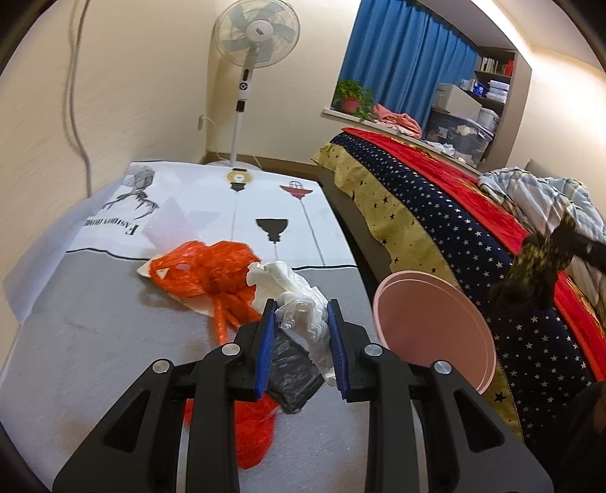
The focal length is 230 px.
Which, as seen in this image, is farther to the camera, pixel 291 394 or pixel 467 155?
pixel 467 155

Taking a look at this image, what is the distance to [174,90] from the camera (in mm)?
574

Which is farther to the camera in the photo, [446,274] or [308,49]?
[308,49]

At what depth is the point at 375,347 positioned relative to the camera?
0.258 feet

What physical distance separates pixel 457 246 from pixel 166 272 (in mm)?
489

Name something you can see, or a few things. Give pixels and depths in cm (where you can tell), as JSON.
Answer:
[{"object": "tabletop", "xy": [76, 341]}, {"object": "orange bag", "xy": [204, 271], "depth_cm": 22.2}]

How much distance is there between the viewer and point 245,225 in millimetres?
376

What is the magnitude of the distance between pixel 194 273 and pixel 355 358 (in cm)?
20.0

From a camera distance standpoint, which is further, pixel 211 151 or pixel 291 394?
pixel 211 151

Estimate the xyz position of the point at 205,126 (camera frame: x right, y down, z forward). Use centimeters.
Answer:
(-59.2, -73.2, 119.3)

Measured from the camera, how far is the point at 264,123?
4.453ft

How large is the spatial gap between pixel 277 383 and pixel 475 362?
13.70 inches

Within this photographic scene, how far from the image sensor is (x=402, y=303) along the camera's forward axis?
406 millimetres

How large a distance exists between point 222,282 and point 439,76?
9.418 ft

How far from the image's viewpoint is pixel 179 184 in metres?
0.43

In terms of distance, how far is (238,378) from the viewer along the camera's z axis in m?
0.07

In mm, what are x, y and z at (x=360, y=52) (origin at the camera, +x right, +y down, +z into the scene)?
(535, -1813, 1563)

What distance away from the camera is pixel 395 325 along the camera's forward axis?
44.2 centimetres
